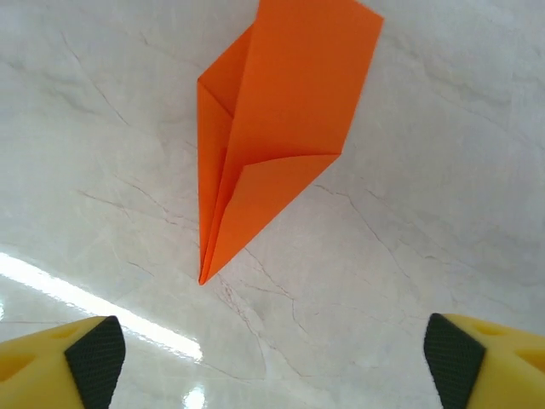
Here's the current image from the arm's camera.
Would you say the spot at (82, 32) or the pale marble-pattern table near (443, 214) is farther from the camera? pale marble-pattern table near (443, 214)
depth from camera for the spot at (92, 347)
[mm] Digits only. 79
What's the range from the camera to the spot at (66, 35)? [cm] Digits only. 19.1
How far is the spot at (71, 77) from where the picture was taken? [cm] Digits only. 19.3
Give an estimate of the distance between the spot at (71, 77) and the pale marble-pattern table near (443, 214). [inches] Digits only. 11.2
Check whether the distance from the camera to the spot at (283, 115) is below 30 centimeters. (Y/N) Y
